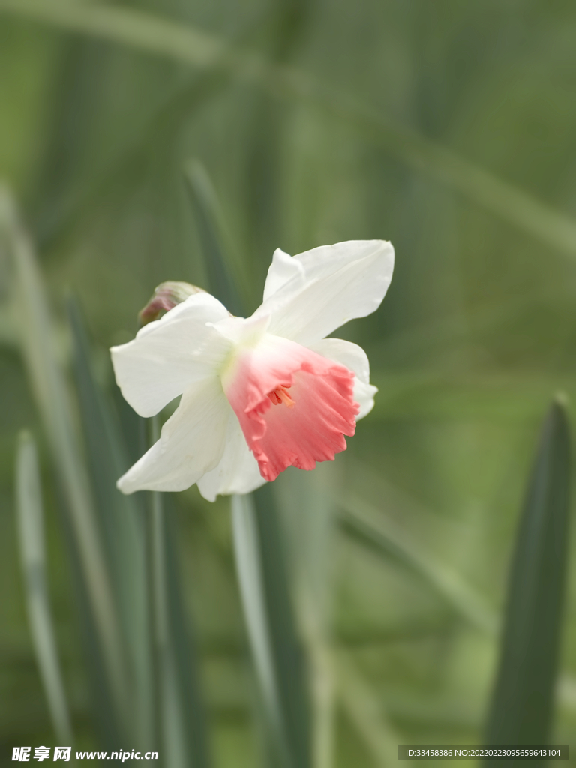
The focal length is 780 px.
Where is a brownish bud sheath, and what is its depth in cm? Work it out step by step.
Location: (166, 299)
Endpoints: (138, 318), (190, 283)
Apparent size = √((190 - 138)² + (318 - 283)²) = 63 px
Real size ≈ 1.3 cm
Depth = focal length · real size / apparent size = 780 · 1.3 / 63 = 16.1 cm
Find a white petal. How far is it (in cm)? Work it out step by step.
Location: (330, 289)
Endpoints: (268, 328), (393, 250)
Apparent size = √((393 - 268)² + (328 - 250)²) = 147 px
Real size ≈ 3.3 cm
Depth = focal length · real size / apparent size = 780 · 3.3 / 147 = 17.5 cm
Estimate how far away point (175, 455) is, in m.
0.17
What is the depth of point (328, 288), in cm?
17.3
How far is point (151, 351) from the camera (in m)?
0.16
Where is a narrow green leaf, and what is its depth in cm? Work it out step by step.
Location: (117, 528)
Endpoints: (70, 297), (151, 745)
Apparent size = √((151 - 70)² + (745 - 297)²) = 455 px
Real size ≈ 12.9 cm
Depth = focal length · real size / apparent size = 780 · 12.9 / 455 = 22.1 cm
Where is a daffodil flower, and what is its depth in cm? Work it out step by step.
Location: (256, 374)
Endpoints: (118, 487), (392, 263)
Apparent size = √((392 - 118)² + (487 - 263)²) = 354 px
Real size ≈ 7.8 cm
Depth = focal length · real size / apparent size = 780 · 7.8 / 354 = 17.2 cm
